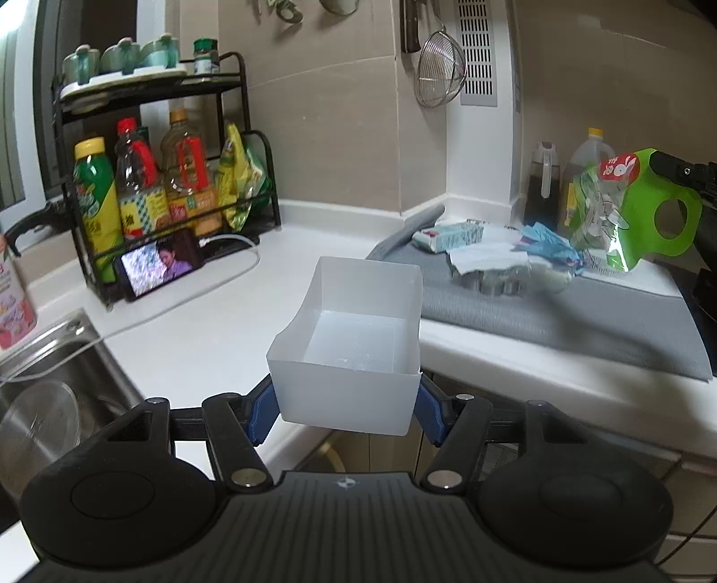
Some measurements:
> What is the distance between the camera and the pale carton seen at [453, 236]?
About 0.527 m
> Now determine: the white table seen at [215, 328] or the blue wrapper seen at [547, 238], which is farther from the camera?
The blue wrapper
> Who is nearer to the camera, the spot at pixel [91, 385] or the translucent white rectangular plastic bin seen at [354, 345]?
The translucent white rectangular plastic bin seen at [354, 345]
> Please compare the spot at pixel [135, 162] and the grey mat seen at [560, 314] and say which is nearer to the camera.
The grey mat seen at [560, 314]
> Quick one: depth of the spot at pixel [512, 84]?
About 0.522 m
> The spot at pixel [529, 128] — depth?
About 0.649 m
